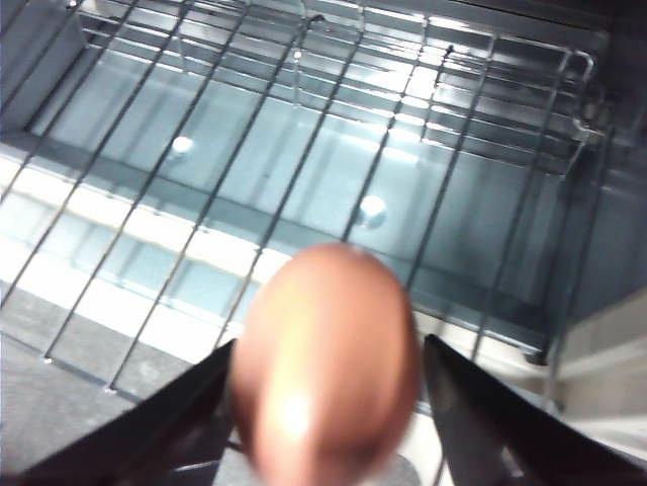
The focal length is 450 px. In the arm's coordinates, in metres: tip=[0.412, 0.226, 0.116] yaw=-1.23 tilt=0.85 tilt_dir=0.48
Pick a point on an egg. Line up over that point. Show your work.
Egg: pixel (324, 358)
Where the gripper would land: (335, 351)
Error right in the image ~ 0.003 m
Error up in the image ~ -0.010 m
Image right, in the arm's axes = (cos(yaw), sin(yaw)) = (cos(-1.23), sin(-1.23)) = (0.334, -0.942)
Image up, in the arm's axes = (-sin(yaw), cos(yaw)) = (0.942, 0.334)
Move = error right * image right + error up * image up = 0.003 * (0.334, -0.942) + (-0.010) * (0.942, 0.334) = (-0.008, -0.006) m
Target = tip + move = (0.412, 0.226) + (-0.008, -0.006) = (0.404, 0.220) m
Length of the move = sqrt((-0.008)**2 + (-0.006)**2) = 0.010 m
Lined up before moving (within 0.02 m)? 0.010 < 0.02, so yes
